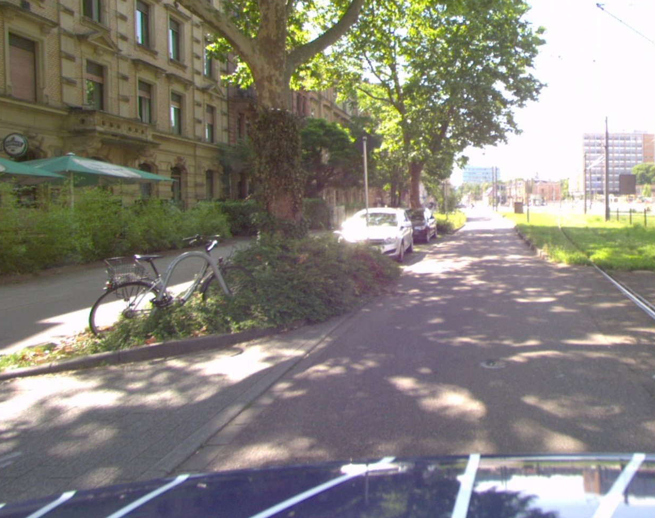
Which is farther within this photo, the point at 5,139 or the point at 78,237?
the point at 5,139

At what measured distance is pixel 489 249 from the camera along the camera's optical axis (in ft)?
54.7

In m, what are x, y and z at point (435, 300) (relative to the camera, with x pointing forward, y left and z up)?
(8.39, -1.93, -0.74)

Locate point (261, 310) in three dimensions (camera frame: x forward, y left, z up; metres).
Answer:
(6.85, 0.71, -0.64)

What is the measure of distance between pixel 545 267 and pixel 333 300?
21.0 ft

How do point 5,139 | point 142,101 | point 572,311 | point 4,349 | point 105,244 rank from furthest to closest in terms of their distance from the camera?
point 142,101 > point 5,139 > point 105,244 > point 4,349 > point 572,311

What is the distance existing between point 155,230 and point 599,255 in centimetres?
1284

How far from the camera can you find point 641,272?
29.5 ft

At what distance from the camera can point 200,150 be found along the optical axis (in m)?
29.7

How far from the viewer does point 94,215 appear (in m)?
14.2

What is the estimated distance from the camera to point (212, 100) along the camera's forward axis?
30396mm

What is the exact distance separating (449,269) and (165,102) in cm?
1978

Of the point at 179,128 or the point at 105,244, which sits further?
the point at 179,128

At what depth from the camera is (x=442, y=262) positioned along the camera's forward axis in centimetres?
1378

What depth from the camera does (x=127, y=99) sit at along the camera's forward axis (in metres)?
24.3

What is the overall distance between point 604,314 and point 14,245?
11.6 metres

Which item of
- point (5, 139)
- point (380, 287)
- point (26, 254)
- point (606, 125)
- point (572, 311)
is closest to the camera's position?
point (572, 311)

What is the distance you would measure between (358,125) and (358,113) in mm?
3661

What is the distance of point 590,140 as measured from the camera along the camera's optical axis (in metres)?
28.9

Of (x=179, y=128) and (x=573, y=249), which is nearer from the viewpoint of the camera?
(x=573, y=249)

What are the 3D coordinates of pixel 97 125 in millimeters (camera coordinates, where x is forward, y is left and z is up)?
(21168, 8002, 5083)

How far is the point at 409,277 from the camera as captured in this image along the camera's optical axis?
11.4 meters

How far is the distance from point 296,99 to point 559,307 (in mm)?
38578
